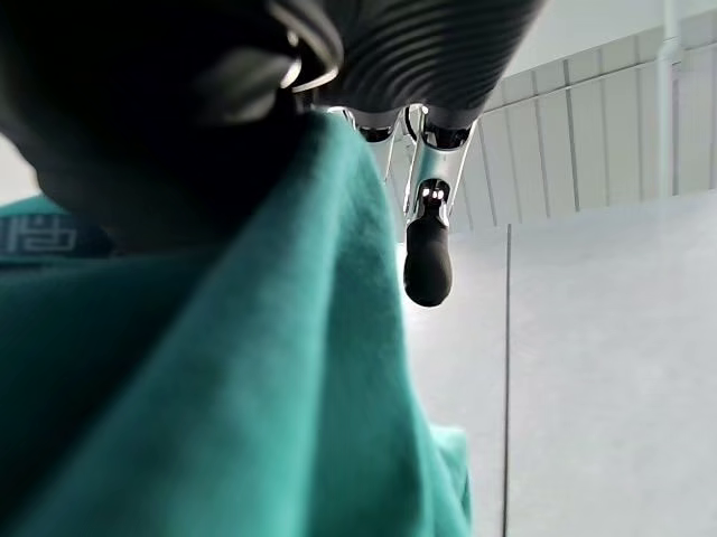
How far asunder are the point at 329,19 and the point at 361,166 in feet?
0.088

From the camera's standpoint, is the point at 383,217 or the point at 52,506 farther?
the point at 383,217

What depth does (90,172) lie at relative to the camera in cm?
5.9

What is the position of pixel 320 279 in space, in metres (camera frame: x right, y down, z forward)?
(-0.004, -0.001, 0.061)

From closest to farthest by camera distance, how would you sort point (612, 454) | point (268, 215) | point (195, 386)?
point (195, 386) < point (268, 215) < point (612, 454)

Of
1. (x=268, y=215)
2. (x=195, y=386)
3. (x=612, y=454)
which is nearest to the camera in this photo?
(x=195, y=386)

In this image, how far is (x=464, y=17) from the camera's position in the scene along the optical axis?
2.55 inches

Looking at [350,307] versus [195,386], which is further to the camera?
[350,307]

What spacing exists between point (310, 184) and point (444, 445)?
6.9 cm

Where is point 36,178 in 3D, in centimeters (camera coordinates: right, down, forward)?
(-5.3, -1.9, 6.2)

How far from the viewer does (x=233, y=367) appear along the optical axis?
4.7 centimetres

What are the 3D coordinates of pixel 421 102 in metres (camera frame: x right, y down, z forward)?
(0.019, -0.043, 0.084)

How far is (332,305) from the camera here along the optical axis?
6.2 centimetres

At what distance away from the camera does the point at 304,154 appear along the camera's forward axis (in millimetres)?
69

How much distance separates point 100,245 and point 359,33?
82mm

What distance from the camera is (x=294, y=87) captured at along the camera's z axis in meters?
0.066

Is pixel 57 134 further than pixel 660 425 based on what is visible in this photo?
No

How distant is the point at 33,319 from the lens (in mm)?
49

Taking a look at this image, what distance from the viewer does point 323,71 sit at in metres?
0.069

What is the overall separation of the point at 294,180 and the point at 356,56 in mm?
30

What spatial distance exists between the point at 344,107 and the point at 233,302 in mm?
65

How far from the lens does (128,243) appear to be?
0.232 ft

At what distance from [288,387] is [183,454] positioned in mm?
16
